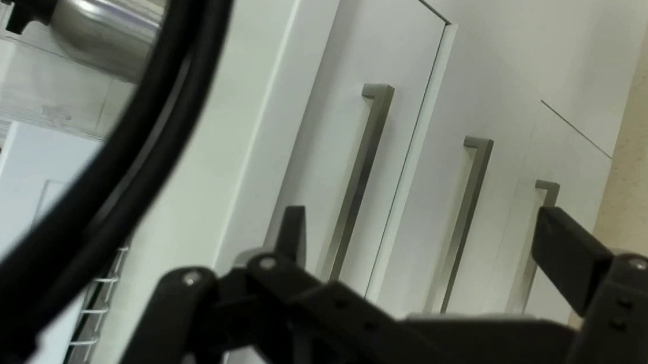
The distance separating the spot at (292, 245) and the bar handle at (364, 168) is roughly 0.290 m.
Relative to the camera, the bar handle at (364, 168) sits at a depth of 0.411 m.
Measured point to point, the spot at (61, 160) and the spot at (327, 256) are 0.271 m apart.
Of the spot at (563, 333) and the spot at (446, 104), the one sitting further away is the spot at (446, 104).
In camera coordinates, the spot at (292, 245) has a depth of 0.128 m.
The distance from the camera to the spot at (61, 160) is 0.415 m.
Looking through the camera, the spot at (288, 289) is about 0.104 m away.
